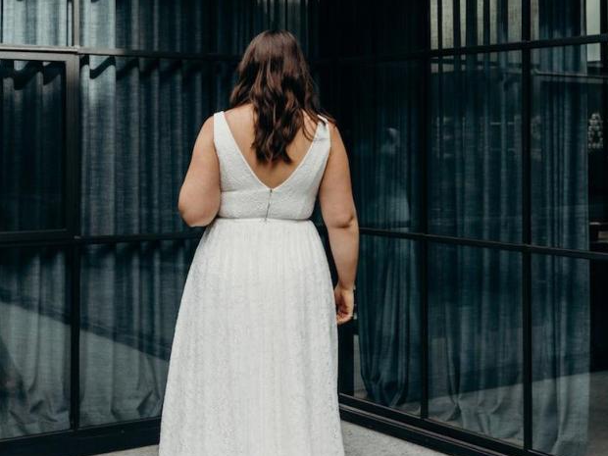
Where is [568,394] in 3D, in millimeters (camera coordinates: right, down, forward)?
(1244, 785, 4703)

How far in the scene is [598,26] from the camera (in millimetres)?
4432

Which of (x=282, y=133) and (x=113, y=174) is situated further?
(x=113, y=174)

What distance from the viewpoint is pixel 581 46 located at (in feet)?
14.8

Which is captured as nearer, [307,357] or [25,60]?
[307,357]

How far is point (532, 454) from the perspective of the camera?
483cm

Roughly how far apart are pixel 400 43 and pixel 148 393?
239cm

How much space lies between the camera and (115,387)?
5.42m

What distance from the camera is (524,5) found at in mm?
4782

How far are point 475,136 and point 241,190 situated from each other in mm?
1921

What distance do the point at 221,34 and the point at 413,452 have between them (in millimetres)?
2528

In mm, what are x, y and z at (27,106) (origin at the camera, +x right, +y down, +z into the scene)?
(-1408, -620, 5077)

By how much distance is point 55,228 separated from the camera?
5.15 m

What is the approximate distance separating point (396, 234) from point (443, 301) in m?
0.50

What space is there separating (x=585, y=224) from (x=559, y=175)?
0.27 m

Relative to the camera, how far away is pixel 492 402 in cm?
509

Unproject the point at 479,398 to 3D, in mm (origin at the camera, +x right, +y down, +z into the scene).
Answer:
(905, 882, 5161)

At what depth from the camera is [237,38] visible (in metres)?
5.68

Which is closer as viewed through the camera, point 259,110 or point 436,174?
point 259,110

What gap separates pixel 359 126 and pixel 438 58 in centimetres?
75

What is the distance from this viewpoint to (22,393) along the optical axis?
202 inches
